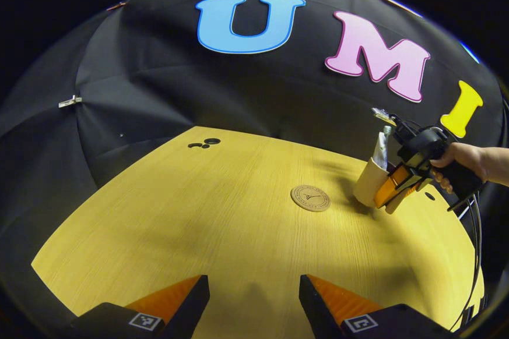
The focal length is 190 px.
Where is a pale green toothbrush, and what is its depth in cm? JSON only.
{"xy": [387, 130], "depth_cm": 29.1}
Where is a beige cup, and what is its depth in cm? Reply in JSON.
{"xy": [369, 182], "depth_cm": 34.0}
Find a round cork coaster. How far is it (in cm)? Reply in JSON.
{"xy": [311, 197], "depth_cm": 39.2}
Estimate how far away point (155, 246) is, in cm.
24.0
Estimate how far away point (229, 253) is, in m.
0.26
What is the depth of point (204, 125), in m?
0.64
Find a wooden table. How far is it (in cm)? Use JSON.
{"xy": [187, 228], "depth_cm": 28.0}
